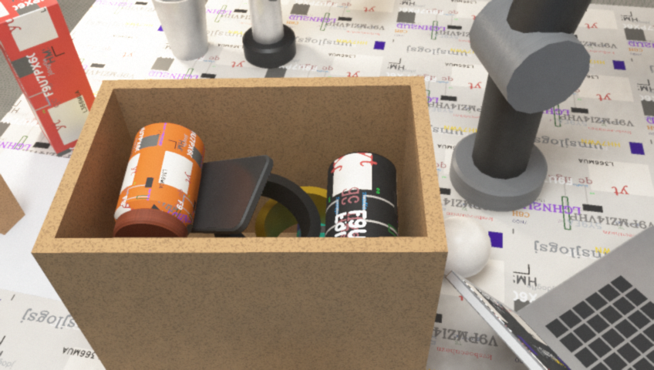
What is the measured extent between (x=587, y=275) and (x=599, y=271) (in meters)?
0.015

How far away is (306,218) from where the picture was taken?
23.13 inches

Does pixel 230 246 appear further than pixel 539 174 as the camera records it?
No

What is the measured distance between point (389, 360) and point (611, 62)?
0.626 meters

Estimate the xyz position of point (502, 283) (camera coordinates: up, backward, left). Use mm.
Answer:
(-107, -680, -191)

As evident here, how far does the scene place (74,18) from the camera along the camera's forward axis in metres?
2.324

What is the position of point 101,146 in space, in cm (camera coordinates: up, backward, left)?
(3.4, -54.8, 19.8)

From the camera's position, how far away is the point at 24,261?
0.718m

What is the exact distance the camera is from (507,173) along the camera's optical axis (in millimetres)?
727

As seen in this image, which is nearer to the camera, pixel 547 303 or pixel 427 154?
pixel 427 154

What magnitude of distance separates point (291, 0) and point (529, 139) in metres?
0.550

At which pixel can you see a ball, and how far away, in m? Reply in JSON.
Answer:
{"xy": [466, 246], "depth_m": 0.640}

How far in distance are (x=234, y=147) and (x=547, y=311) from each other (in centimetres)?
36.2

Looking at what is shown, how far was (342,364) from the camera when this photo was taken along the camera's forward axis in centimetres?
57.2

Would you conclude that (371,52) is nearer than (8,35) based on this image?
No

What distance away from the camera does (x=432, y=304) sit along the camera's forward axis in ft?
1.616

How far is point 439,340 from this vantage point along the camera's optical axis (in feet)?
2.087

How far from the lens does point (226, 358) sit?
1.861ft
